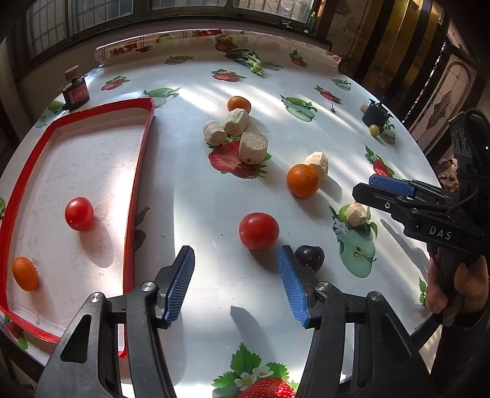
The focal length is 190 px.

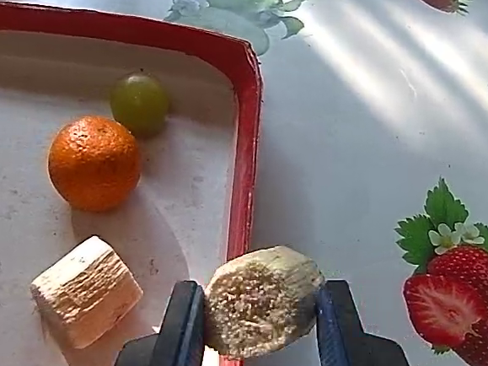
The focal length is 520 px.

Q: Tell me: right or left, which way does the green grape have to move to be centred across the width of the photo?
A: right
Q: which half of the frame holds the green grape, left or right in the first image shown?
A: right
